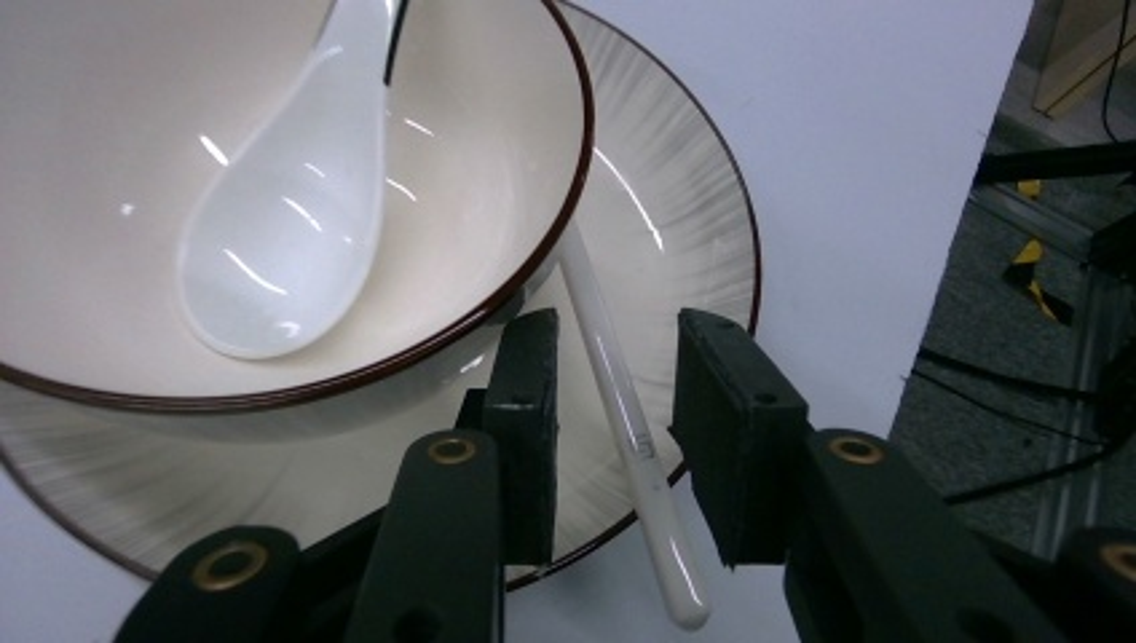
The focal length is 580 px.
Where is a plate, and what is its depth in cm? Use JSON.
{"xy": [671, 202], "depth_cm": 17.0}
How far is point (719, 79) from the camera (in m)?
0.216
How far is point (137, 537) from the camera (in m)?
0.106
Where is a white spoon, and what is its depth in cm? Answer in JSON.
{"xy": [288, 229], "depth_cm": 13.5}
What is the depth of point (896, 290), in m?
0.184
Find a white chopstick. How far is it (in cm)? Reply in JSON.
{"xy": [622, 443], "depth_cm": 10.4}
